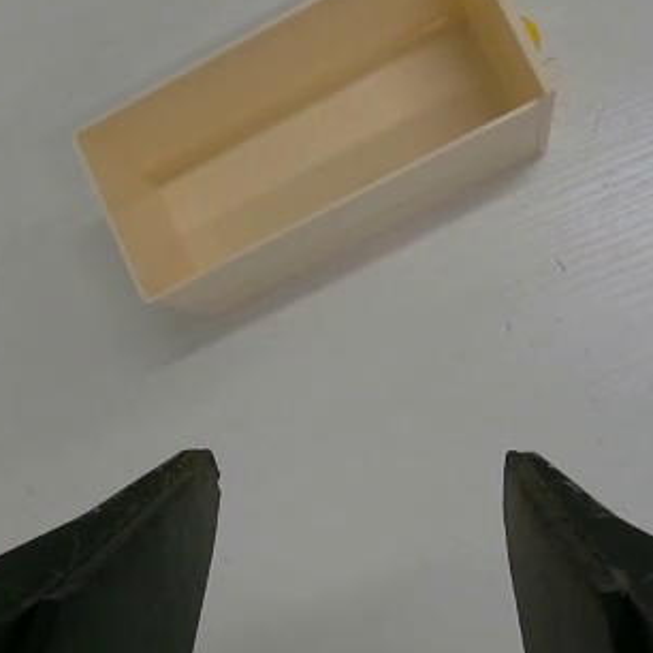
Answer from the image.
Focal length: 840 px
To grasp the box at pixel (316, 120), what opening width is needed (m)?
0.093 m
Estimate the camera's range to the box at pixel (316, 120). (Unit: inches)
14.7 in
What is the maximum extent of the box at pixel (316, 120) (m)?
0.166 m
